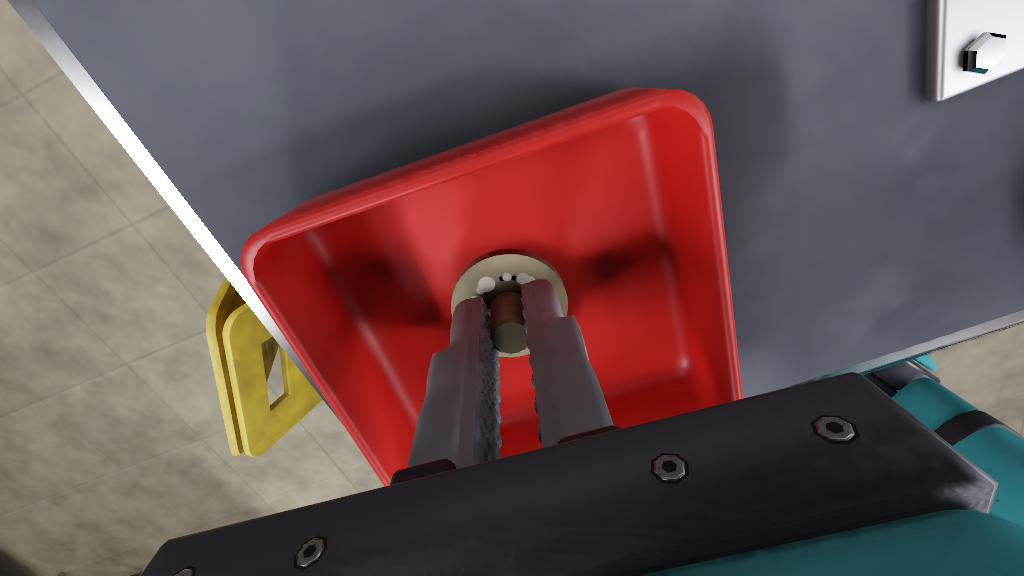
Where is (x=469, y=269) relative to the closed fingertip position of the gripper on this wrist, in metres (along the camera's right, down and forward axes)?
(-0.014, -0.015, -0.002)

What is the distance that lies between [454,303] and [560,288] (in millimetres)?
39

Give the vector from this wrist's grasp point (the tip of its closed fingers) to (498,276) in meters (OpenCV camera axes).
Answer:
(-0.004, -0.013, -0.001)

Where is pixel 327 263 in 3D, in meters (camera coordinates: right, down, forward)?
(-0.066, -0.009, 0.153)

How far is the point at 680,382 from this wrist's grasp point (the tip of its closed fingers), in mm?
81

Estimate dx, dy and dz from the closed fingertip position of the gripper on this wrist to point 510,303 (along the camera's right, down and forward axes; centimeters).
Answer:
(0.1, -0.4, -0.6)

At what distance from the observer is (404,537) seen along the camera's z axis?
5.8 centimetres

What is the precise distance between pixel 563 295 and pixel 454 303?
1.57 inches

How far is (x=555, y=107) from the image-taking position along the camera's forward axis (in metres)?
0.14

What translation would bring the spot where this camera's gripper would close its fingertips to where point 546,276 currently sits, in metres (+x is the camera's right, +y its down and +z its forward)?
(0.013, -0.013, 0.000)

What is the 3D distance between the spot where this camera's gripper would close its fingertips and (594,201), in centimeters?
4.9

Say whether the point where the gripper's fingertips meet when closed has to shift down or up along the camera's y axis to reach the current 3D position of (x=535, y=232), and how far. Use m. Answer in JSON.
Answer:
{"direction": "up", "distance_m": 0.029}

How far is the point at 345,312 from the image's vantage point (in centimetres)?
15.8

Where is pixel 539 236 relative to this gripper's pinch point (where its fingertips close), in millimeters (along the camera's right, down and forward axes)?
(11, -27, 1)

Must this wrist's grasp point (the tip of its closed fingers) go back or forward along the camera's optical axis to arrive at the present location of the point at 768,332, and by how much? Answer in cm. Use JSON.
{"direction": "forward", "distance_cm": 2.8}

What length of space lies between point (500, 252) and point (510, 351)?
0.04 metres

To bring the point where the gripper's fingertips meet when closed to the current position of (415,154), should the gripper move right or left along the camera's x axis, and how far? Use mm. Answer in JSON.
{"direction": "left", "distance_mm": 31}

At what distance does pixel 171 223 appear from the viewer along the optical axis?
1.00 metres

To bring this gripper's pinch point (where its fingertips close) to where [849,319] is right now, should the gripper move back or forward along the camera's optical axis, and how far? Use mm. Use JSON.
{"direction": "forward", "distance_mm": 27}

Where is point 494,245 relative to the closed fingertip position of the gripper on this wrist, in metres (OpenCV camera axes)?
(-0.005, -0.024, 0.002)
